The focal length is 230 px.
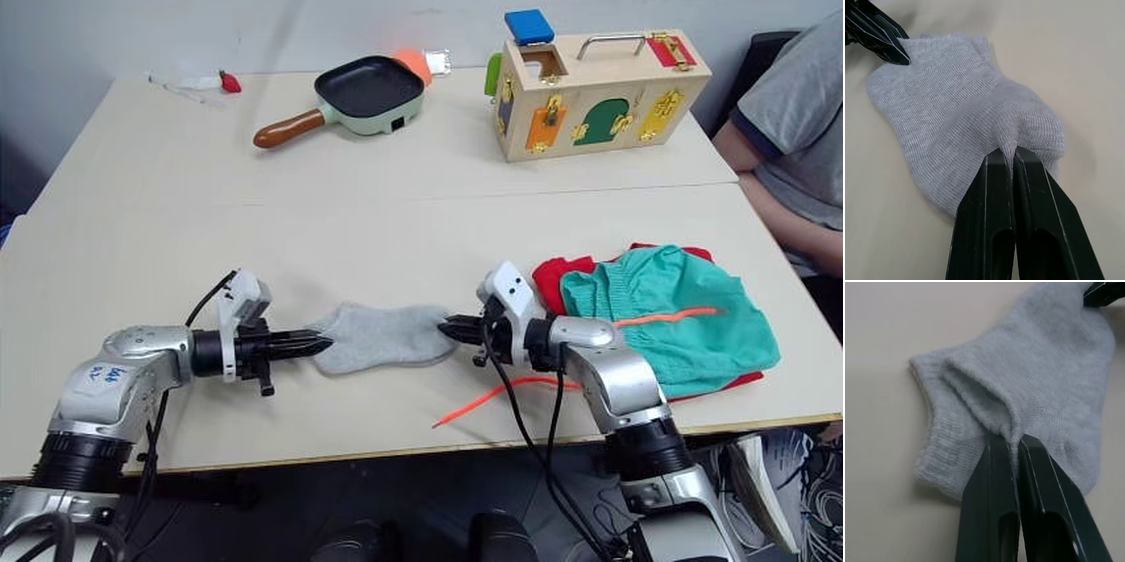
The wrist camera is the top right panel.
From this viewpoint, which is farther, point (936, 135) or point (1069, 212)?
point (936, 135)

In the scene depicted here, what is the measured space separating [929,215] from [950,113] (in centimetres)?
6.2

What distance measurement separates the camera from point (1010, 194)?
0.07 meters

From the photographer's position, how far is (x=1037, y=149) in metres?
0.10

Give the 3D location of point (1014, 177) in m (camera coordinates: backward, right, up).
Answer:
(-0.078, 0.010, -0.013)

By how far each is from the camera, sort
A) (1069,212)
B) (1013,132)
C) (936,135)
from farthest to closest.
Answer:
(936,135) > (1013,132) > (1069,212)

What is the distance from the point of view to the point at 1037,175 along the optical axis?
7.2 cm

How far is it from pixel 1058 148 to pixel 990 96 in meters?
0.05

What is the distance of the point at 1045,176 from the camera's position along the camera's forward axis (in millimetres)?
72

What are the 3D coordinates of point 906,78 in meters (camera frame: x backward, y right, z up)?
(-0.178, -0.060, 0.047)

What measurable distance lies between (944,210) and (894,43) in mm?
144

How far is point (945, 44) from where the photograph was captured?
0.592ft

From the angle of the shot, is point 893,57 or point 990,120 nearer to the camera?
point 990,120

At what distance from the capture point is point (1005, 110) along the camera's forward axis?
0.352 ft

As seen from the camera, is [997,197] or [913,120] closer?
[997,197]

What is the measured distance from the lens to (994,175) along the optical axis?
0.235 ft

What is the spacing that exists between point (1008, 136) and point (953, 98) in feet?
0.23

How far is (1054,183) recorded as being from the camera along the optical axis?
70 millimetres

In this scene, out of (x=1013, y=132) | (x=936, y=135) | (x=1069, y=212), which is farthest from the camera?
(x=936, y=135)

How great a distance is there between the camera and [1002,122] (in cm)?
10.2

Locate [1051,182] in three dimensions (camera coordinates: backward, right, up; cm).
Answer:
(-7.0, 2.0, -1.3)

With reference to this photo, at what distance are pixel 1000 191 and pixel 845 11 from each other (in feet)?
0.71

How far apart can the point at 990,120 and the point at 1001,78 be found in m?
0.06
